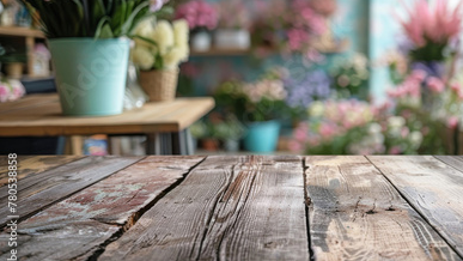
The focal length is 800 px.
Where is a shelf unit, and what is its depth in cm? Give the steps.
Position in the image: (247, 52)
Opposite edges: (190, 54), (348, 47)
Size in pixels = √((348 - 190)² + (54 - 47)²) = 158 px
Physical size ≈ 89.7 cm
Distance = focal length · physical size / size in pixels = 800 · 89.7 / 158 = 454.2 cm
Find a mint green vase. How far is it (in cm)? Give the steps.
Position in the image: (90, 74)
Opposite edges: (79, 38), (103, 115)
Size in pixels = √((103 - 79)² + (115 - 38)²) = 81 px
Physical size ≈ 20.9 cm
Distance = focal length · physical size / size in pixels = 800 · 20.9 / 81 = 206.4 cm
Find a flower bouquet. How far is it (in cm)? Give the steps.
Position in the image: (159, 55)
Opposite edges: (157, 99), (163, 20)
Size in pixels = √((163 - 157)² + (99 - 20)²) = 79 px
Physical size ≈ 23.9 cm
Distance = focal length · physical size / size in pixels = 800 · 23.9 / 79 = 242.0 cm
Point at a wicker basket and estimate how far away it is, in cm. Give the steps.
Position in the image: (159, 84)
Opposite edges: (139, 80), (176, 86)
Size in pixels = √((176 - 139)² + (86 - 80)²) = 37 px
Physical size ≈ 11.6 cm
Distance = focal length · physical size / size in pixels = 800 · 11.6 / 37 = 250.8 cm
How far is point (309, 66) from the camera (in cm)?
464.6
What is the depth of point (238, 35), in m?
4.486
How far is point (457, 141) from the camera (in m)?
2.738
